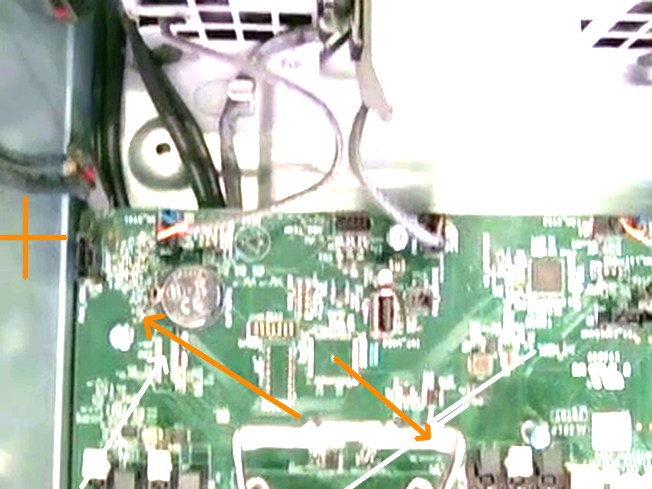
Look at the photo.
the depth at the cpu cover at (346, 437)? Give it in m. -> 0.226
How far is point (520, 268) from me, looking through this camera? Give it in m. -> 0.235
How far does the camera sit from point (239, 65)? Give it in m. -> 0.253
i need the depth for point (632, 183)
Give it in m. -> 0.254
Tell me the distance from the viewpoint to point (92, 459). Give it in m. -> 0.205
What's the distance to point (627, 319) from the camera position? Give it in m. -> 0.232
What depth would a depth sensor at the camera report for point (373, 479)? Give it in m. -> 0.225
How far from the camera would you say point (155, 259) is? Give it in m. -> 0.231
